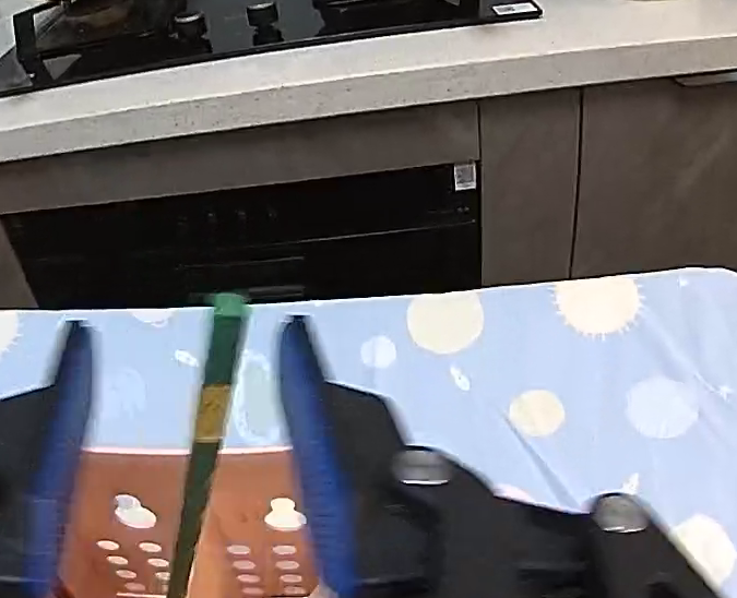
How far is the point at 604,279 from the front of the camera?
46.9 centimetres

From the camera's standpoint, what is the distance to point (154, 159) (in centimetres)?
71.4

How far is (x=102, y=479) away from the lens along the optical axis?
23.3 cm

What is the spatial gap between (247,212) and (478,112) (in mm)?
287

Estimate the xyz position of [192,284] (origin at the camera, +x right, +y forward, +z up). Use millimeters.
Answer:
(-222, 842, 17)

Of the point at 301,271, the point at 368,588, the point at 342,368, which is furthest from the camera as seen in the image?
the point at 301,271

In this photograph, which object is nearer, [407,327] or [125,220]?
[407,327]

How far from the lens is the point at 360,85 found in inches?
26.15

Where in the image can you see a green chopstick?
[211,456]

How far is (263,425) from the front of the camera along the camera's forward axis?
0.407m

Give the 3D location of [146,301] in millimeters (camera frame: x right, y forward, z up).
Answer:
(-289, 860, -7)

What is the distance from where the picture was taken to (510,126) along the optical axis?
2.349ft

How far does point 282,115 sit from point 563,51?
305 mm

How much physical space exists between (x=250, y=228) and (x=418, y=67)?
277 millimetres

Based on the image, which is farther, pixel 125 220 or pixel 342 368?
pixel 125 220

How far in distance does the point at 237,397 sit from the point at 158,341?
77 millimetres

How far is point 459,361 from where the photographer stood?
17.09 inches

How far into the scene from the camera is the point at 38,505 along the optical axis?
77 mm
